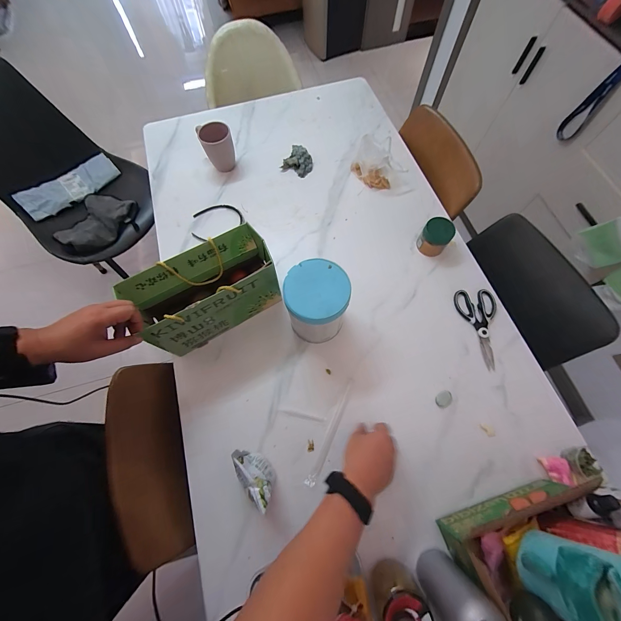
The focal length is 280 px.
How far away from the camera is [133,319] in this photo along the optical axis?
1.502 ft

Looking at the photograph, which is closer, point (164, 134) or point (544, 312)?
point (544, 312)

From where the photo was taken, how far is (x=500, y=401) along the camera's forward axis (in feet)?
1.964

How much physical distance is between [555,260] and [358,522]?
0.681 meters

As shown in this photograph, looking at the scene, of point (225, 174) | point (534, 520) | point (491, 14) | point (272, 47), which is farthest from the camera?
point (491, 14)

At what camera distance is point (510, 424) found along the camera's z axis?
22.99 inches

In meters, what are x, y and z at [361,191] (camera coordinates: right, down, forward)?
(0.151, -0.355, 0.827)

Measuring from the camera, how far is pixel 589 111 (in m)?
0.899

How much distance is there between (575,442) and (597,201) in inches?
33.91

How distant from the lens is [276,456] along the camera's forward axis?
0.577m

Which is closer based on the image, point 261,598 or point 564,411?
point 261,598

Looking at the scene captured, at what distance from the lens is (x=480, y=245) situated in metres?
0.754

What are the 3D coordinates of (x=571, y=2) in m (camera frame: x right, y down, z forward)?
(0.828, -0.979, 0.882)

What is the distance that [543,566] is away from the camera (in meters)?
0.353

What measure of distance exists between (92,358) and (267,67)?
1.185 metres

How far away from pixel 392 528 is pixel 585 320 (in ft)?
2.000

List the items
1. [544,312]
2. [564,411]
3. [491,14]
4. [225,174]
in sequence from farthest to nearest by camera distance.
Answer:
[491,14], [225,174], [544,312], [564,411]

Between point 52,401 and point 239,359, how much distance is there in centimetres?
40.5

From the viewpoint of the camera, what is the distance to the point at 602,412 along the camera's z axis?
98.0 cm

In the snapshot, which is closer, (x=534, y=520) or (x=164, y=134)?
(x=534, y=520)

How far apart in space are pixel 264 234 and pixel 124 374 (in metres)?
0.473

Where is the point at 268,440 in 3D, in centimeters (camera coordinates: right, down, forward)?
(-8.8, 27.4, 58.7)

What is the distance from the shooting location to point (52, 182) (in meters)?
1.083
